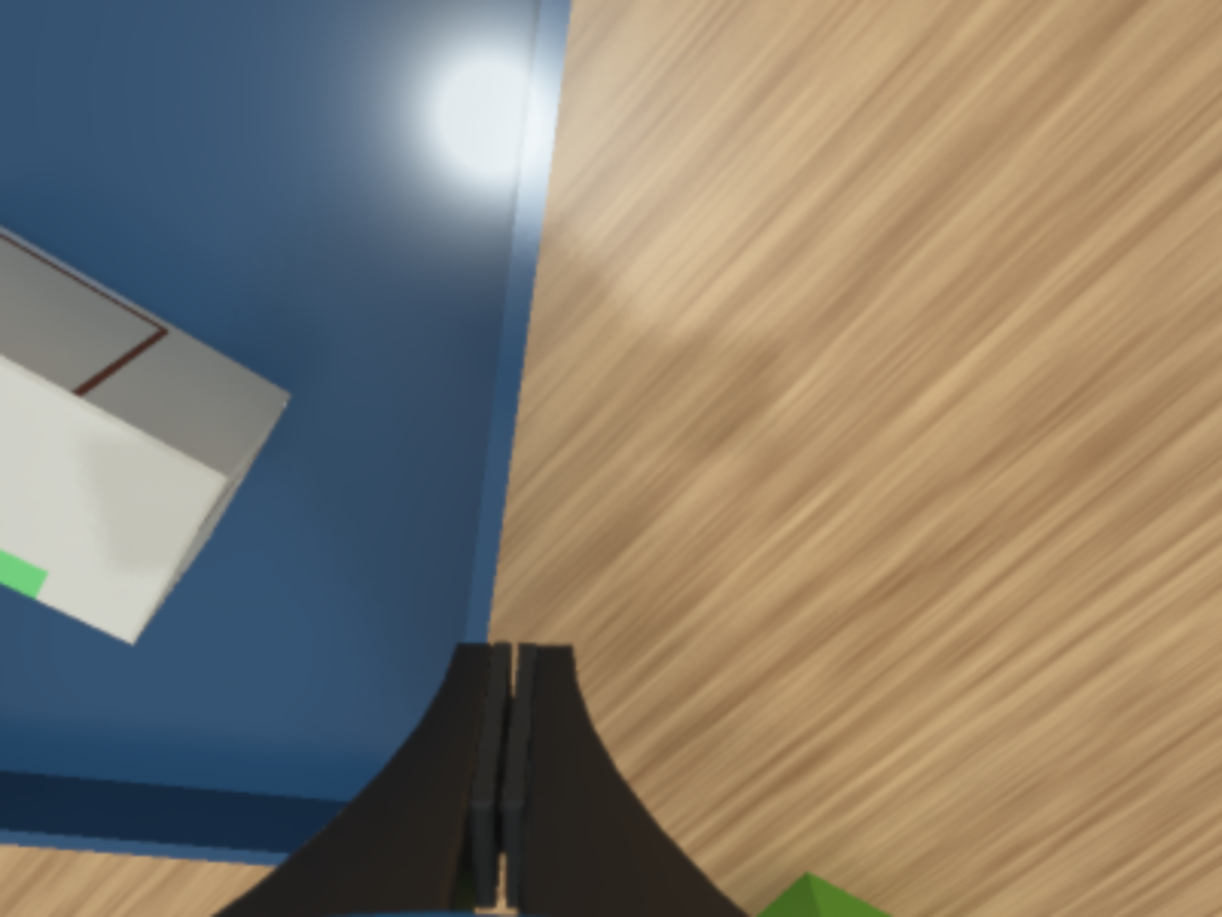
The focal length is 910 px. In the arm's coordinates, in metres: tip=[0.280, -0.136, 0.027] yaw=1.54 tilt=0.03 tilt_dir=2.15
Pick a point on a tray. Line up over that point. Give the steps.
Tray: pixel (205, 184)
Where the gripper would land: (532, 442)
Error right in the image ≈ -0.057 m
Error up in the image ≈ 0.049 m
Image right, in the arm's axes = (cos(yaw), sin(yaw)) = (cos(1.54), sin(1.54)) = (0.031, 1.000)
Image up, in the arm's axes = (-sin(yaw), cos(yaw)) = (-1.000, 0.031)
Move = error right × image right + error up × image up = -0.057 × (0.031, 1.000) + 0.049 × (-1.000, 0.031) = (-0.051, -0.055) m
Target = tip + move = (0.280, -0.136) + (-0.051, -0.055) = (0.229, -0.191) m
Distance to move = √((-0.051)² + (-0.055)²) = 0.075 m
Lined up before the move (within 0.02 m)? 0.075 ≥ 0.02, so no
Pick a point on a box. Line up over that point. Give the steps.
Box: pixel (1, 409)
Where the gripper would land: (532, 442)
Error right in the image ≈ -0.078 m
Error up in the image ≈ 0.023 m
Image right, in the arm's axes = (cos(yaw), sin(yaw)) = (cos(1.54), sin(1.54)) = (0.031, 1.000)
Image up, in the arm's axes = (-sin(yaw), cos(yaw)) = (-1.000, 0.031)
Move = error right × image right + error up × image up = -0.078 × (0.031, 1.000) + 0.023 × (-1.000, 0.031) = (-0.025, -0.077) m
Target = tip + move = (0.280, -0.136) + (-0.025, -0.077) = (0.255, -0.213) m
Distance to move = √((-0.025)² + (-0.077)²) = 0.081 m
Lined up before the move (within 0.02 m)? 0.081 ≥ 0.02, so no
